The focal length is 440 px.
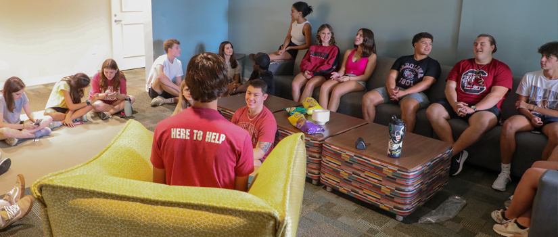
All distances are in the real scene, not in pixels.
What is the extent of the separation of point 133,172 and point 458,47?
3.55 meters

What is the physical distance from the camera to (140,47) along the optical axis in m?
7.06

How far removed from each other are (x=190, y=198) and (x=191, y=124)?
480 mm

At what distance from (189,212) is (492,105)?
3169mm

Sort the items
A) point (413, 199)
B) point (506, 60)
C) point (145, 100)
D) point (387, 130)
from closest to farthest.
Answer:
point (413, 199) < point (387, 130) < point (506, 60) < point (145, 100)

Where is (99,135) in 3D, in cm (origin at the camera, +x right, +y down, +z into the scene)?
(-170, 16, 422)

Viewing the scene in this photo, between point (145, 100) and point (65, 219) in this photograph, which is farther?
point (145, 100)

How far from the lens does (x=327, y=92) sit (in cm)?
456

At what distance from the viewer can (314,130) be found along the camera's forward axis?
3180 mm

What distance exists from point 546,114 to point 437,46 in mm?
1397

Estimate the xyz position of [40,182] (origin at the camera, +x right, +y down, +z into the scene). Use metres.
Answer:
(-0.64, 0.17, 1.19)

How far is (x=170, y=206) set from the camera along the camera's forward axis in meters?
1.13

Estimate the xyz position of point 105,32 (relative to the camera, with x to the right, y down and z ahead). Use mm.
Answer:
(-2568, -1264, 6562)

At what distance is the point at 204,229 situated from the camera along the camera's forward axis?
1115 millimetres

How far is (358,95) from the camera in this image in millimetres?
4402

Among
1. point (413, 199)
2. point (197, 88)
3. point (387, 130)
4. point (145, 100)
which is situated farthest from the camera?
point (145, 100)

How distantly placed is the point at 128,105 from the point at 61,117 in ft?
2.16

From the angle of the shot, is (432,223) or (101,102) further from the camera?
(101,102)

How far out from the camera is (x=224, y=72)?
162 centimetres

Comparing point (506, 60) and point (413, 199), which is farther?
point (506, 60)

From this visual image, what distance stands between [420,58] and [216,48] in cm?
331

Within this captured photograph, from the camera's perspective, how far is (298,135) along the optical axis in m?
1.63

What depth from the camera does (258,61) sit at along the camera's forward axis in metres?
4.67
